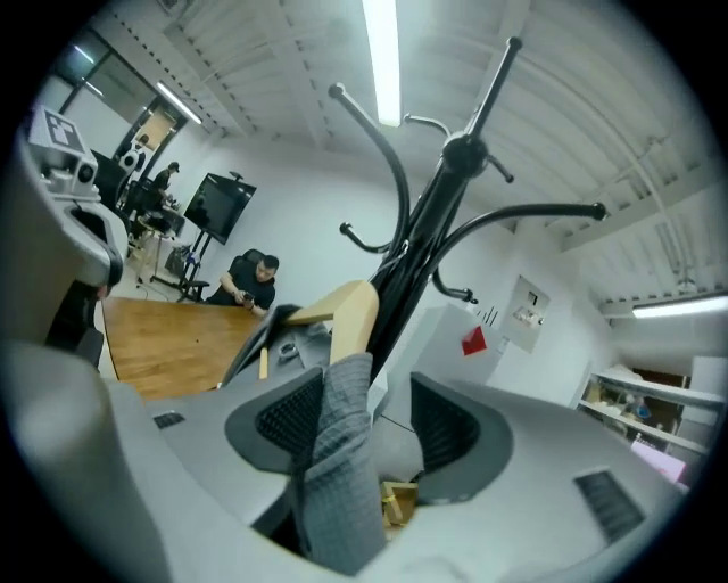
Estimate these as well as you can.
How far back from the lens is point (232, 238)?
roughly 1.85 meters
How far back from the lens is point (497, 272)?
roughly 1.46 meters
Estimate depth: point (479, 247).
roughly 1.51 meters
